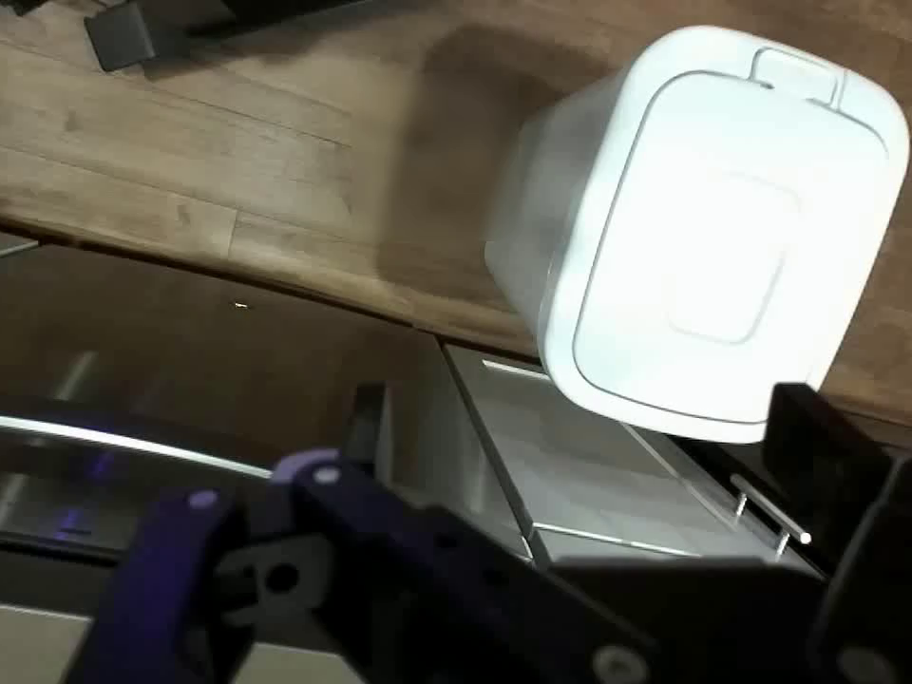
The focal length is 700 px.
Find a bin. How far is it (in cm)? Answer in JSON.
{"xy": [724, 248], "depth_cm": 67.2}
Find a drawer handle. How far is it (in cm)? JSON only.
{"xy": [771, 510], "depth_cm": 74.8}
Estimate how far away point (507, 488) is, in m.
0.613
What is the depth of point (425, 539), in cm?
9.2
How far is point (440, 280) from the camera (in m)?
1.238
